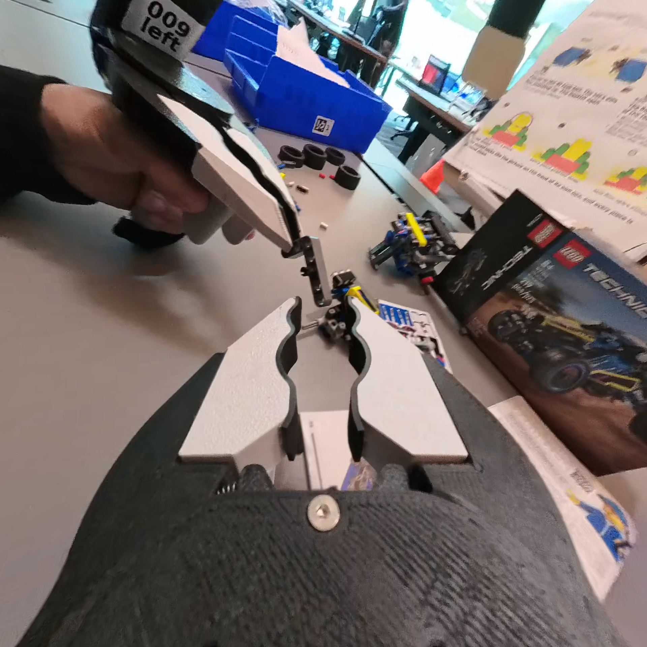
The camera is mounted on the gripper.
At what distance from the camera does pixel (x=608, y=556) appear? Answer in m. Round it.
0.20 metres

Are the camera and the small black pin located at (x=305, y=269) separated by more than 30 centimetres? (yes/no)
no

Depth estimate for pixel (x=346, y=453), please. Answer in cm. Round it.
19 centimetres

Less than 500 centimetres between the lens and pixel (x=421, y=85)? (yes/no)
yes

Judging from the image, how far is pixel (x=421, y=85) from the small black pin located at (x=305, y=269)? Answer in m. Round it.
4.81 metres

